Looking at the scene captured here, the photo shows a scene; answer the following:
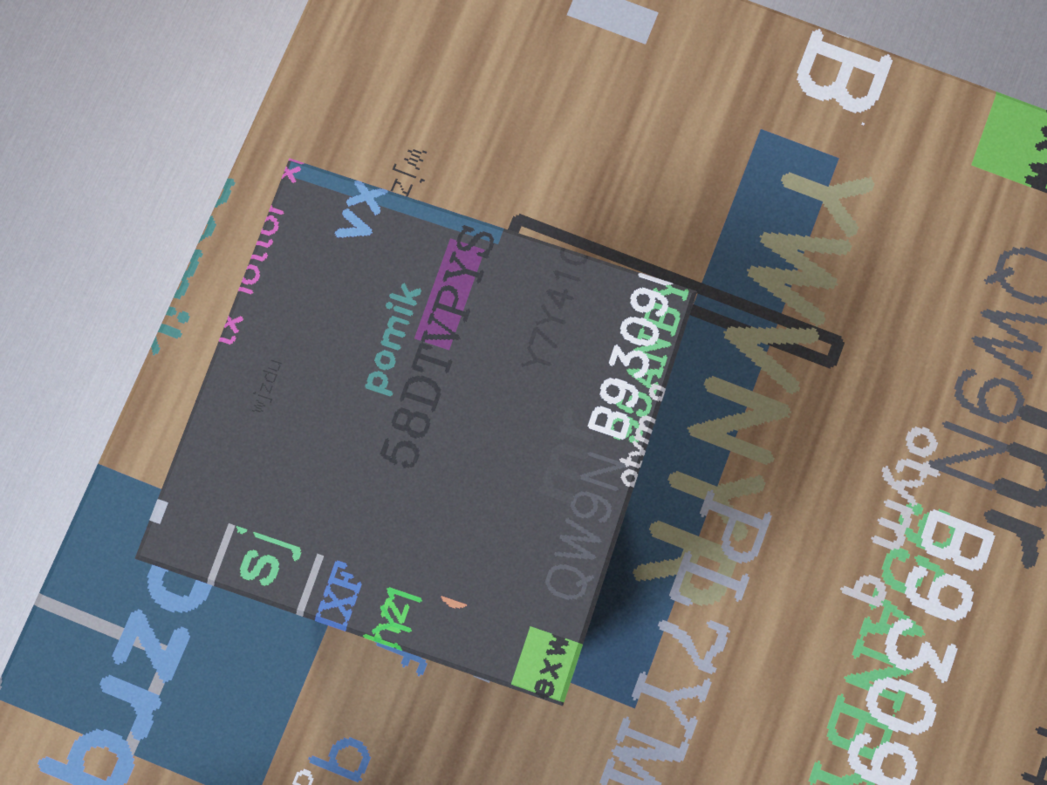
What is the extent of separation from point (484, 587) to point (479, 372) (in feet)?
0.114

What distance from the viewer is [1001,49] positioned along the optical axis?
132.1 centimetres

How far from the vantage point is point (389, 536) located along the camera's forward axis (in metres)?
0.218

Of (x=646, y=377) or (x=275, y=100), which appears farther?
(x=275, y=100)

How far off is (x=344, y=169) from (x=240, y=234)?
0.038 meters

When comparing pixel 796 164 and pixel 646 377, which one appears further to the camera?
pixel 796 164

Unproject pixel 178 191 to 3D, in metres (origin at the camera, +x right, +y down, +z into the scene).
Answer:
(-0.324, -0.189, 1.290)

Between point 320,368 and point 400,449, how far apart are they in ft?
0.061

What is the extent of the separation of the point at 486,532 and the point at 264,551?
1.38 inches

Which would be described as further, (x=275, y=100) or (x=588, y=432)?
(x=275, y=100)

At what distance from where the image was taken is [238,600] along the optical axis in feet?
1.335

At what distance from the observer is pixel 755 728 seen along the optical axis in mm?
401

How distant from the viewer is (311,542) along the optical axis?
8.56 inches

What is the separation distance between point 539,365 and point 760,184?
229 mm

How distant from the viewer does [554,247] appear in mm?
227

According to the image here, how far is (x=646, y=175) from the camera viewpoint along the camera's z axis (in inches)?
16.98

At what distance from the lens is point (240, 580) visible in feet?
0.709

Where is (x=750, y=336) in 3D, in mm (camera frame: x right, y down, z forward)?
(70, -17, 422)

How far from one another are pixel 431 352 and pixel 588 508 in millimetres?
36

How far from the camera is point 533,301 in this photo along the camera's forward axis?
225 millimetres

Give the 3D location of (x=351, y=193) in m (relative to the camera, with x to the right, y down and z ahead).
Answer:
(-0.029, -0.033, 0.228)
